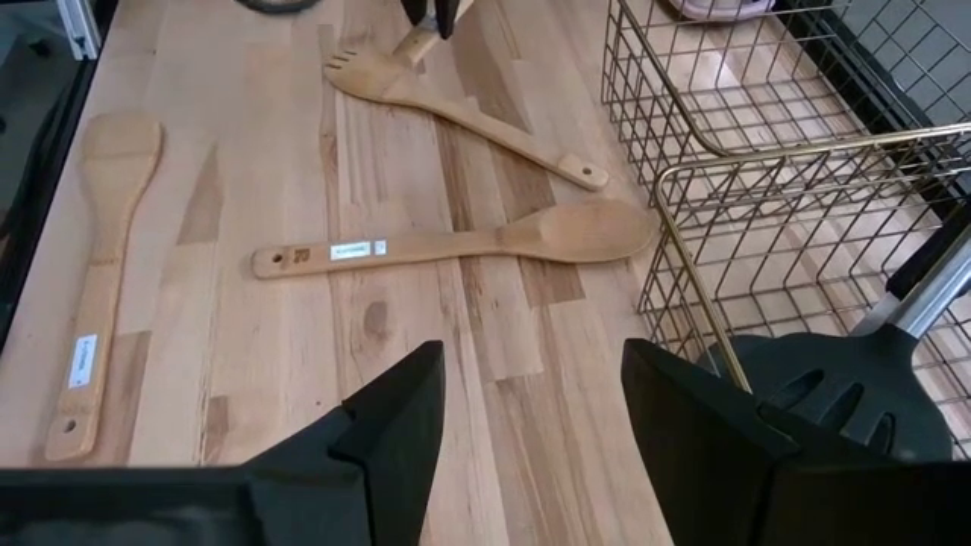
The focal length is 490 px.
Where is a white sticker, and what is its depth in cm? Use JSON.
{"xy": [82, 363], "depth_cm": 32.2}
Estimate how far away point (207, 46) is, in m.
0.497
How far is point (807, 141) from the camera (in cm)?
45.5
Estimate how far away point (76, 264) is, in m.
0.361
